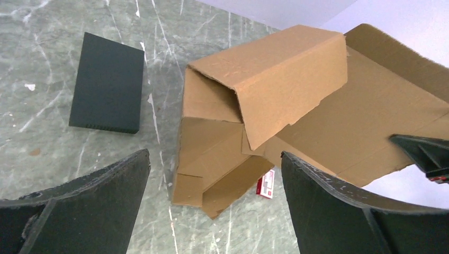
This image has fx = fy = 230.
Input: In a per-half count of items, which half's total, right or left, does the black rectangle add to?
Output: left
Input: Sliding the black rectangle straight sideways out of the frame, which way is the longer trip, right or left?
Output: right
